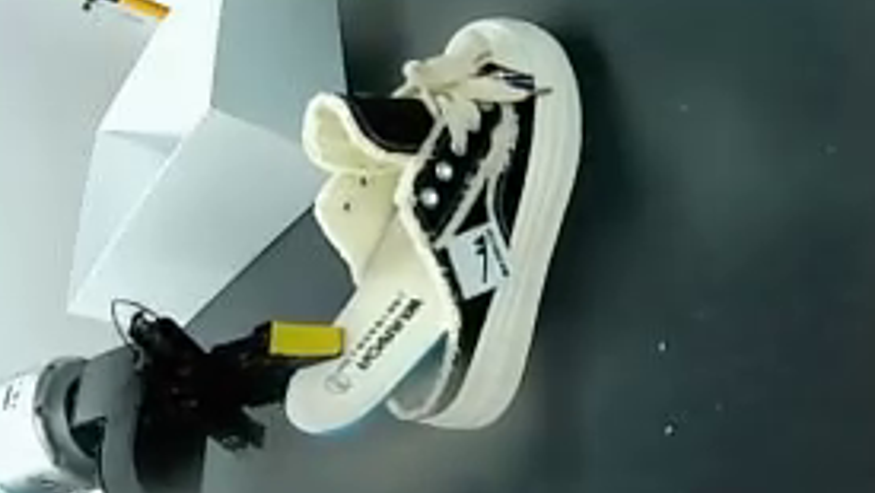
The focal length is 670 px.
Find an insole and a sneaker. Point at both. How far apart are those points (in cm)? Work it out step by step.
Insole: pixel (396, 319), depth ≈ 35.8 cm
Sneaker: pixel (453, 173), depth ≈ 33.7 cm
Difference across the image ≈ 8.0 cm
Depth difference = 35.8 − 33.7 = 2.1 cm
Straight-line distance = √(difference across the image² + depth difference²) = √(8.0² + 2.1²) = 8.3 cm
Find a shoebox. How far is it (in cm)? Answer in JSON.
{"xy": [198, 166], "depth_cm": 53.4}
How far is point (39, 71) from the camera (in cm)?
161.2
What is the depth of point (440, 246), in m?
0.330
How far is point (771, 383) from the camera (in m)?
0.264
